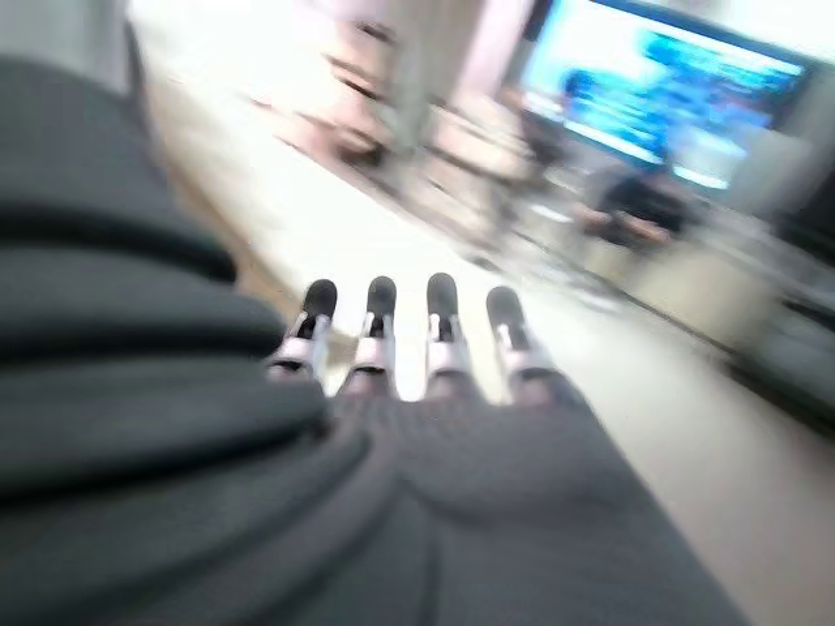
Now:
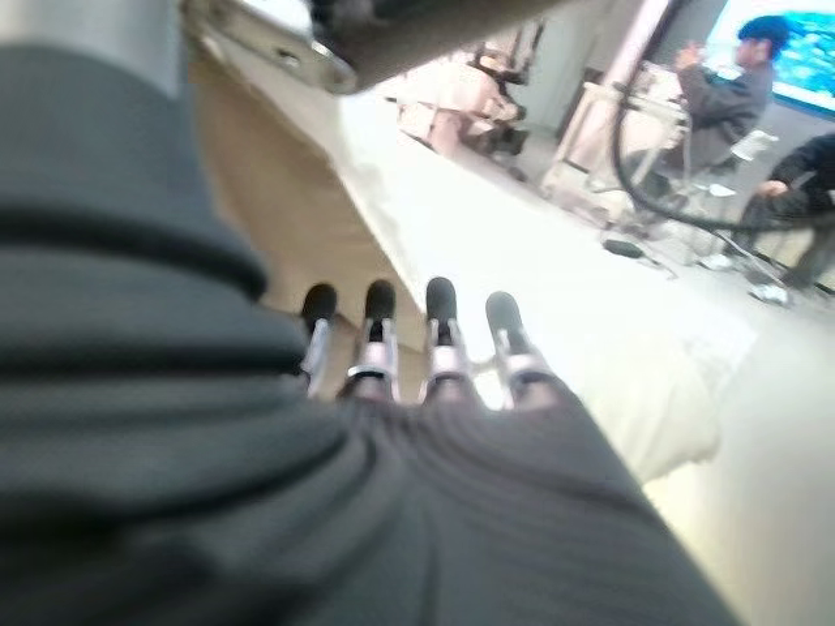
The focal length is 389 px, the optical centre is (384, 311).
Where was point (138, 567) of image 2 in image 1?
on the gripper
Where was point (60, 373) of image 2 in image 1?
on the gripper
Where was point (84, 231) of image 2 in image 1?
on the gripper
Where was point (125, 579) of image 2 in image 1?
on the gripper
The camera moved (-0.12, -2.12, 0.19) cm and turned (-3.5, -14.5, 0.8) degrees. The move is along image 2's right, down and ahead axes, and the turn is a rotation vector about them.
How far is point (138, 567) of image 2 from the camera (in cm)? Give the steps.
In image 1: it moves with the camera, so can't triangulate
Depth by eye ≈ 4.3 cm
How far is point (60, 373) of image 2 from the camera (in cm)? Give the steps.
In image 1: it moves with the camera, so can't triangulate
Depth by eye ≈ 4.5 cm
